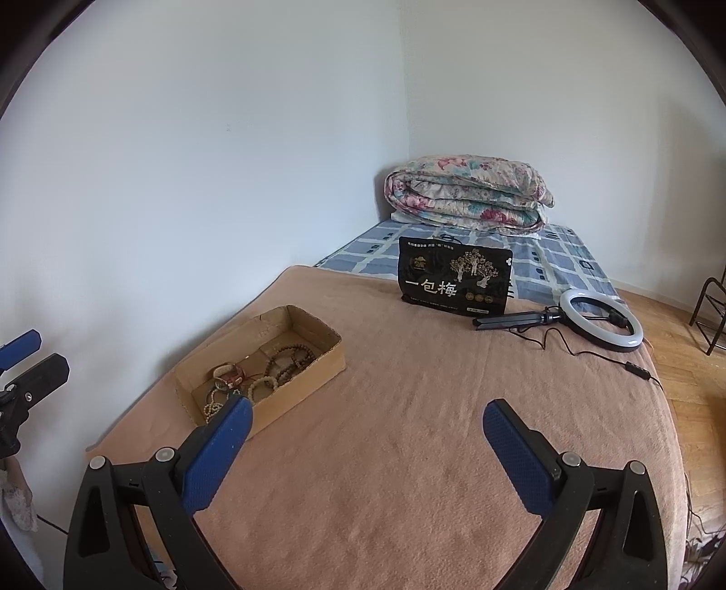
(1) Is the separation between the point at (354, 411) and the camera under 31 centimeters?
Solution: no
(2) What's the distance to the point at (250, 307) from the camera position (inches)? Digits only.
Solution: 25.3
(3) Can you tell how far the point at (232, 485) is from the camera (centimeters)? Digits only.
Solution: 28.5
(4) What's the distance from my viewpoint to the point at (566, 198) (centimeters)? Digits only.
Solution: 119.5
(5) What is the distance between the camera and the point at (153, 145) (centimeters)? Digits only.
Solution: 33.3
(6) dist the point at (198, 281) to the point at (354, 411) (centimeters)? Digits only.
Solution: 42.6
